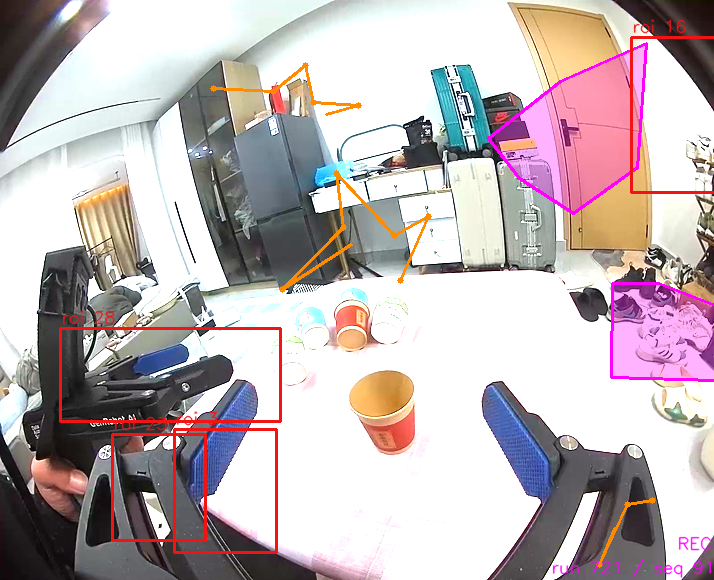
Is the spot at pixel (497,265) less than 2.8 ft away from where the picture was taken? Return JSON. {"answer": false}
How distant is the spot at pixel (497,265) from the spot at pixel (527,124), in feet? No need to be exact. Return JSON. {"answer_ft": 4}
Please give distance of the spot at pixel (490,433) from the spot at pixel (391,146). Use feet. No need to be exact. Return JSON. {"answer_ft": 8}
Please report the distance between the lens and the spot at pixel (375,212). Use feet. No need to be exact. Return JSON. {"answer_ft": 9}
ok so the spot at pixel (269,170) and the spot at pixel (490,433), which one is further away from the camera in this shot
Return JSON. {"answer": "spot at pixel (269,170)"}
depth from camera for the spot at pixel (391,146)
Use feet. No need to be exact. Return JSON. {"answer_ft": 7}
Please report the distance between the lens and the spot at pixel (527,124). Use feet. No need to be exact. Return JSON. {"answer_ft": 6}
